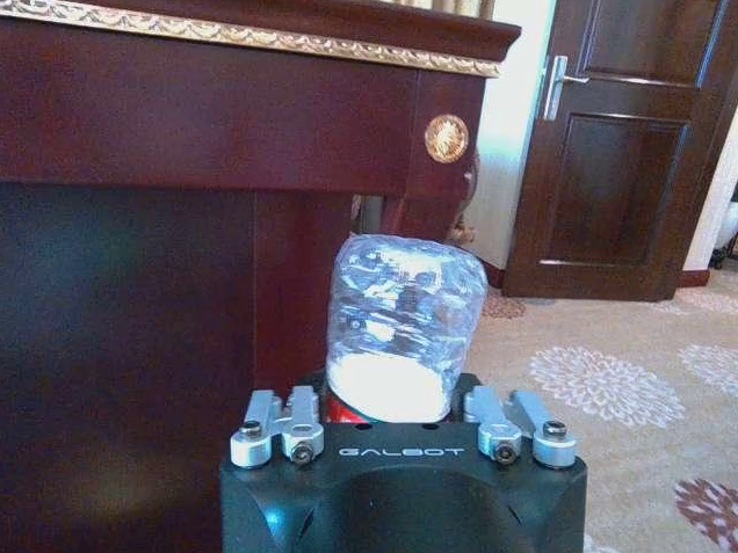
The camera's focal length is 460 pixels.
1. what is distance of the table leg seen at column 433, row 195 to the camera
44.4 cm
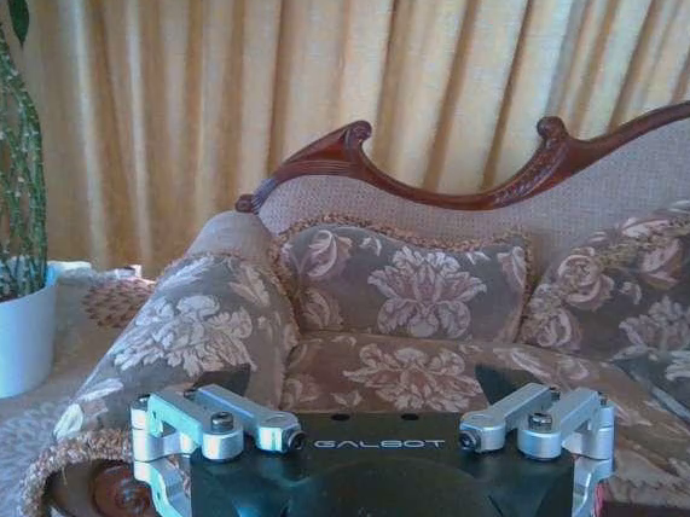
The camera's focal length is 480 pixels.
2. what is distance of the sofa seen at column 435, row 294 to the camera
124.8 cm
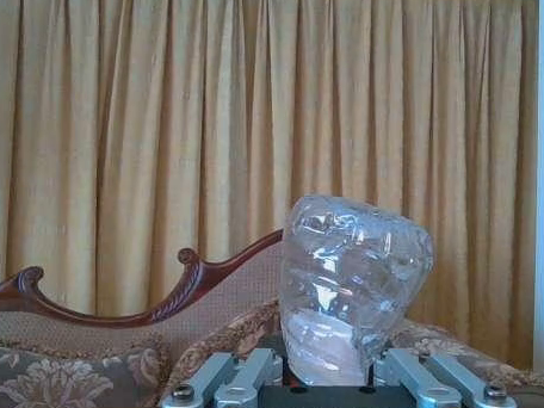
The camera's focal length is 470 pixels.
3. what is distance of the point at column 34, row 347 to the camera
153.6 cm
